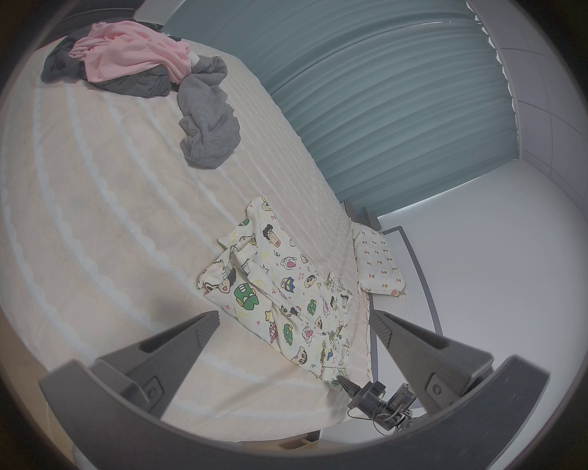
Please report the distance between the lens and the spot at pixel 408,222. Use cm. 142
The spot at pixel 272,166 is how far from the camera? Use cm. 55
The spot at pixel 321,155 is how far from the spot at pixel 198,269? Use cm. 151
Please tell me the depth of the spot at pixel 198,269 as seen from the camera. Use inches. 9
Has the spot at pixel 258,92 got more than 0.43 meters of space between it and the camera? Yes.
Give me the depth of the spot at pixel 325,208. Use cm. 92
